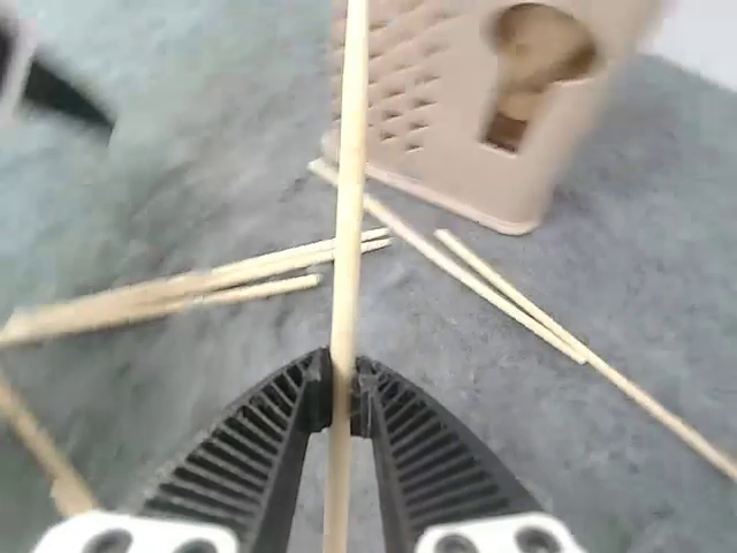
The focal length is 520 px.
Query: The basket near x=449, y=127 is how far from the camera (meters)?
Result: That's 0.278 m.
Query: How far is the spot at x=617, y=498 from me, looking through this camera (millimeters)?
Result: It's 237 mm away.
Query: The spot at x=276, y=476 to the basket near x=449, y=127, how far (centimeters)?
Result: Estimated: 22.7 cm.
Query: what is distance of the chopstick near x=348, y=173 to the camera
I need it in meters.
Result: I'd say 0.131 m.
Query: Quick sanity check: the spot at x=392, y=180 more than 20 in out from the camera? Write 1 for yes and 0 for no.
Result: 0
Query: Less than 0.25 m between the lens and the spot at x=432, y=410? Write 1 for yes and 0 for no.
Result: 1
